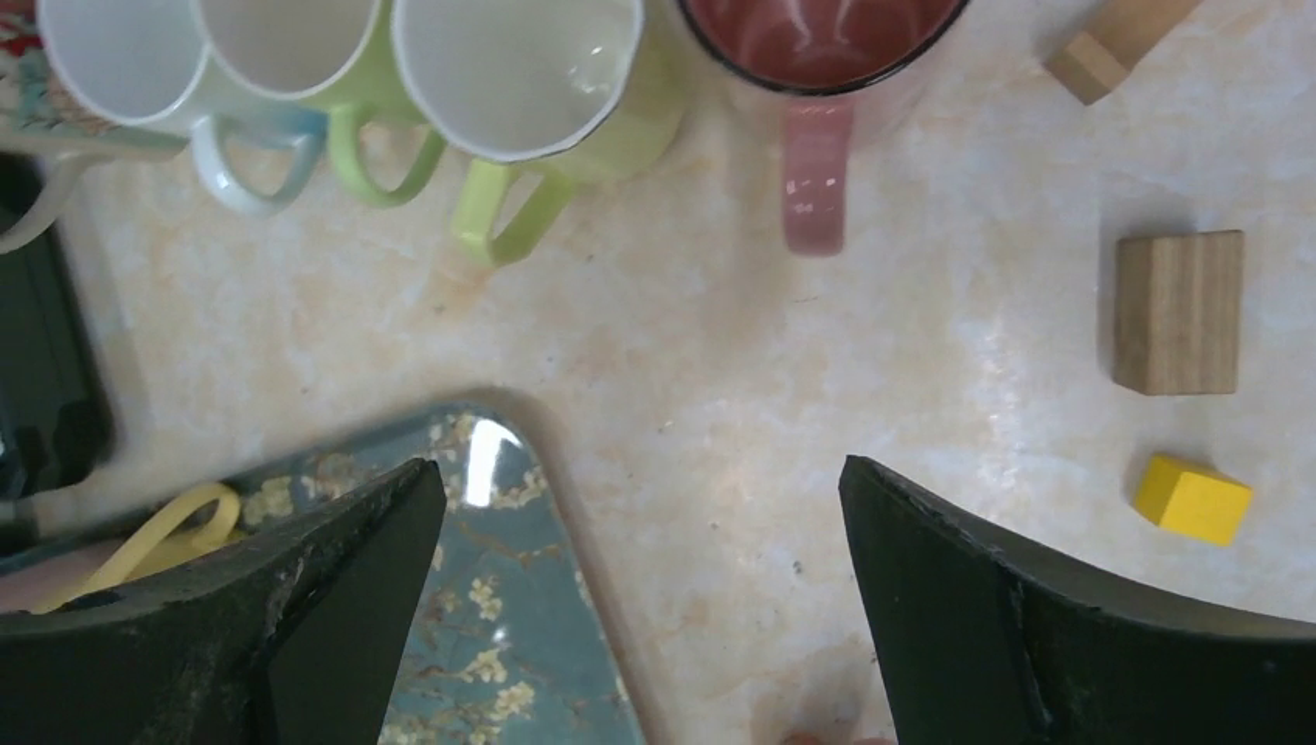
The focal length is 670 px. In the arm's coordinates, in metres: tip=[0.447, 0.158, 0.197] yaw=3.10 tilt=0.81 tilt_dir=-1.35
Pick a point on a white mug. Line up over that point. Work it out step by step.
White mug: at (117, 47)
Spot straight below the gripper: (742, 387)
Gap right in the image ≈ -0.261 m
Gap up in the image ≈ 0.147 m
Image right, in the arm's axes = (cos(yaw), sin(yaw)) = (cos(3.10), sin(3.10)) = (-0.999, 0.042)
Image up, in the arm's axes = (-sin(yaw), cos(yaw)) = (-0.042, -0.999)
Move = gap right × image right + gap up × image up = -0.261 × (-0.999, 0.042) + 0.147 × (-0.042, -0.999) = (0.255, -0.158) m
Goal = tip + move = (0.447, 0.158) + (0.255, -0.158) = (0.702, 0.000) m
Distance to move = √(0.255² + (-0.158)²) = 0.300 m
Lined up before the move (within 0.02 m)? 0.300 ≥ 0.02, so no
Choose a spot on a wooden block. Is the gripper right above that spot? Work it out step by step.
Wooden block: at (1177, 311)
Spot straight below the gripper: (742, 387)
Gap right in the image ≈ 0.165 m
Gap up in the image ≈ 0.037 m
Image right, in the arm's axes = (cos(yaw), sin(yaw)) = (cos(3.10), sin(3.10)) = (-0.999, 0.042)
Image up, in the arm's axes = (-sin(yaw), cos(yaw)) = (-0.042, -0.999)
Move = gap right × image right + gap up × image up = 0.165 × (-0.999, 0.042) + 0.037 × (-0.042, -0.999) = (-0.166, -0.030) m
Goal = tip + move = (0.447, 0.158) + (-0.166, -0.030) = (0.281, 0.128) m
Distance to move = √((-0.166)² + (-0.030)²) = 0.169 m
Lined up (within 0.02 m)? 0.169 ≥ 0.02, so no
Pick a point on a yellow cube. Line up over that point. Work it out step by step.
Yellow cube: at (1194, 497)
Spot straight below the gripper: (742, 387)
Gap right in the image ≈ 0.180 m
Gap up in the image ≈ -0.035 m
Image right, in the arm's axes = (cos(yaw), sin(yaw)) = (cos(3.10), sin(3.10)) = (-0.999, 0.042)
Image up, in the arm's axes = (-sin(yaw), cos(yaw)) = (-0.042, -0.999)
Move = gap right × image right + gap up × image up = 0.180 × (-0.999, 0.042) + (-0.035) × (-0.042, -0.999) = (-0.178, 0.043) m
Goal = tip + move = (0.447, 0.158) + (-0.178, 0.043) = (0.269, 0.201) m
Distance to move = √((-0.178)² + 0.043²) = 0.183 m
Lined up before the move (within 0.02 m)? 0.183 ≥ 0.02, so no
